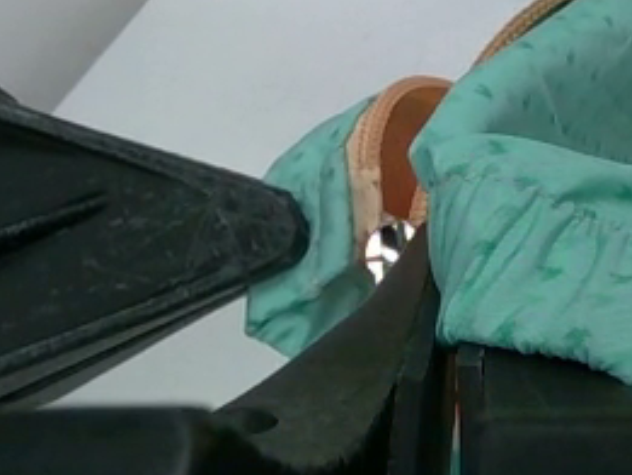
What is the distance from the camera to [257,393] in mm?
88

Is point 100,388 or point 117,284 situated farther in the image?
point 100,388

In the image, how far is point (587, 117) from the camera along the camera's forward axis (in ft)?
0.48

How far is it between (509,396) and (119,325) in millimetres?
103

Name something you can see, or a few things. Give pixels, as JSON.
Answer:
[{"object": "slider", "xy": [386, 245]}]

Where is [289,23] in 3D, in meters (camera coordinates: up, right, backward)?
(0.142, -0.017, -0.640)

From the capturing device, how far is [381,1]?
1.967 feet

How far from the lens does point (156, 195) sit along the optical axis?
17.5 cm

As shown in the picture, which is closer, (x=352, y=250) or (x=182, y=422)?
(x=182, y=422)

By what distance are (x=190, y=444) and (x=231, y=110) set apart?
590 millimetres

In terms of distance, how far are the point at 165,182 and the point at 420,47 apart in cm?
40.1

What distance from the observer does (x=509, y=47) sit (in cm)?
14.0

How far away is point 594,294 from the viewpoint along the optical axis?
0.09 meters

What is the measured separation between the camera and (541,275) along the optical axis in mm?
98

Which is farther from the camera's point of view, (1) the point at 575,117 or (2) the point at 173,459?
(1) the point at 575,117

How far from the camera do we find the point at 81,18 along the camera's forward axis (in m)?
0.77

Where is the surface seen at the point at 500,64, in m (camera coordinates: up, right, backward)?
(0.025, 0.026, -0.135)

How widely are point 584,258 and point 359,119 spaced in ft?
0.26
